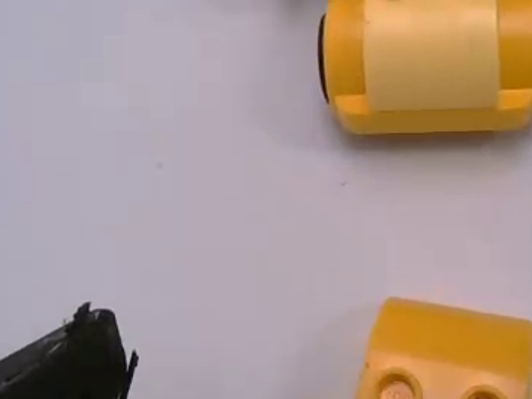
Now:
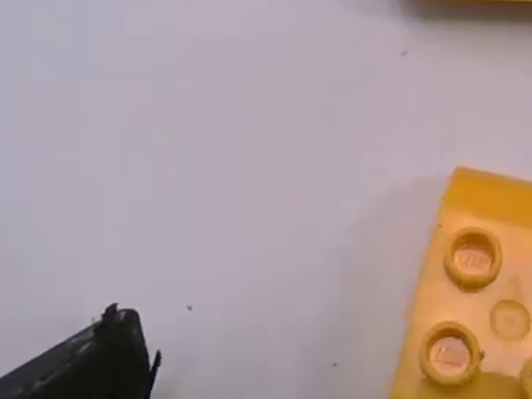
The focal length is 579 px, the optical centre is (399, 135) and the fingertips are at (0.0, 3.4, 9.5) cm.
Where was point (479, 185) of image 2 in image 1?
[404, 319]
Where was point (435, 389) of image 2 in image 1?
out of view
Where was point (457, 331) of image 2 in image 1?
out of view
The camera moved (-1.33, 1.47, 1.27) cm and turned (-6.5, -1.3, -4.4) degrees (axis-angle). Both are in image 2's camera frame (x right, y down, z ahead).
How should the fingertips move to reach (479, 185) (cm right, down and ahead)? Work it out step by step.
Same point in image 1: (404, 319)
Lens distortion: small
Corrected for the turn = (404, 319) rotated by (6.5, 1.3, 4.4) degrees = (406, 249)
Disparity in x = 406 - 479 = -73 px
Pixels from centre = 406 - 399 = 7 px
Depth = (focal length * move right - pixels from centre * move ahead) / disparity = (579 * (-1.33) - 7 * 1.27) / (-73) = (-770.07 - 8.89) / (-73) = -778.96 / (-73) = 10.7 cm
Right of the camera = (x - centre x) * depth / focal length = (479 - 399) * 10.7 / 579 = 1.5 cm
Down from the camera = (y - centre y) * depth / focal length = (185 - 135) * 10.7 / 579 = 0.9 cm
Offset = (right, down, depth) - fingertips = (1.5, 0.9, 10.7) - (0.0, 3.4, 9.5) = (1.5, -2.5, 1.2) cm
Between the fingers? no
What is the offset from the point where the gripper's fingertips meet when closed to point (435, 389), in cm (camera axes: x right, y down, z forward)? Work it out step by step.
Same point in image 1: out of view, so can't triangulate
Estimated depth: about 8.8 cm
Right of the camera = (x - centre x) * depth / focal length = (435 - 399) * 8.8 / 579 = 0.5 cm
Down from the camera = (y - centre y) * depth / focal length = (389 - 135) * 8.8 / 579 = 3.9 cm
Offset = (right, down, depth) - fingertips = (0.5, 3.9, 8.8) - (0.0, 3.4, 9.5) = (0.5, 0.5, -0.7) cm
Between the fingers? yes
